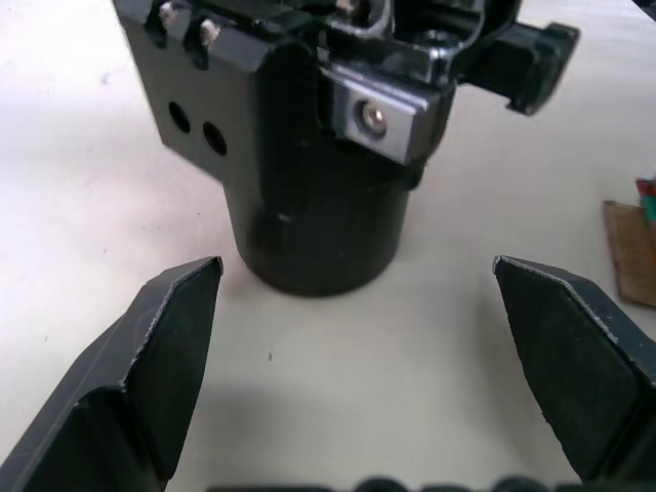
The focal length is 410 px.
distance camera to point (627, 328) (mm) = 64
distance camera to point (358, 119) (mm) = 64
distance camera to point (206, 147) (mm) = 74
